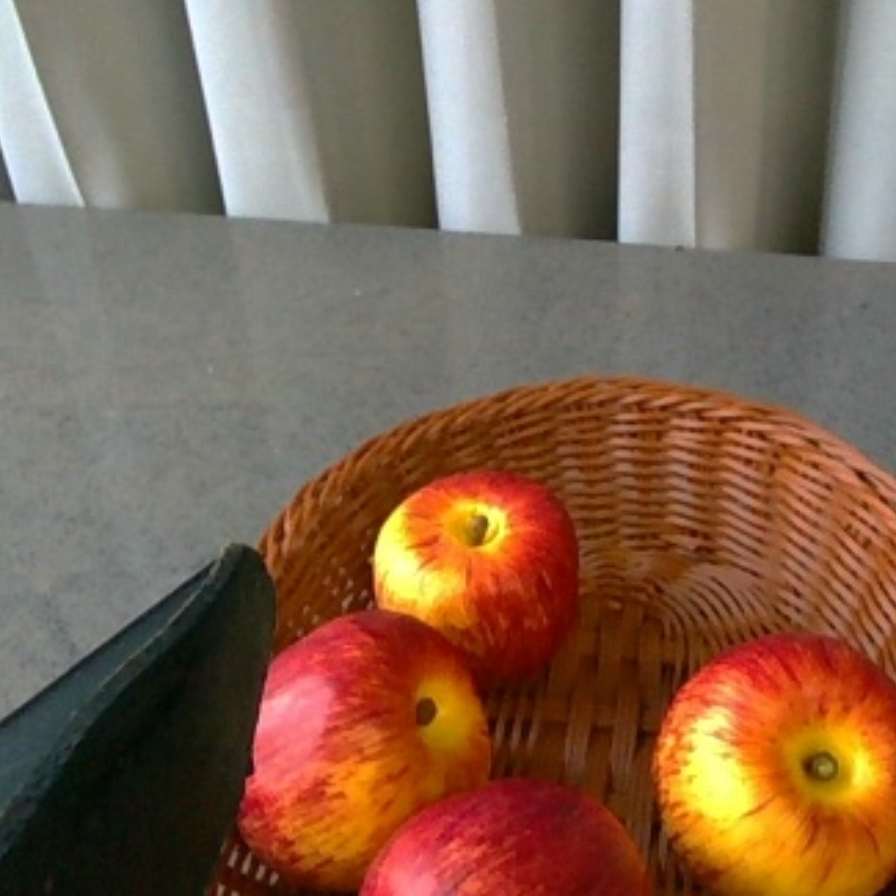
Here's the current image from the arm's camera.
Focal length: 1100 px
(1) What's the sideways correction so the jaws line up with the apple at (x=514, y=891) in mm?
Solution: 28 mm to the left
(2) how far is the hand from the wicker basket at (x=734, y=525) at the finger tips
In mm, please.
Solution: 334 mm
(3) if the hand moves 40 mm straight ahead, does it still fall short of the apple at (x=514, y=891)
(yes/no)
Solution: yes
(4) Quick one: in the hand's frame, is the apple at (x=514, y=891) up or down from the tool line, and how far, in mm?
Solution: 146 mm down
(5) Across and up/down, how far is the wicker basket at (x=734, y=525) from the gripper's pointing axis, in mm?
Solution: 42 mm to the right, then 203 mm down
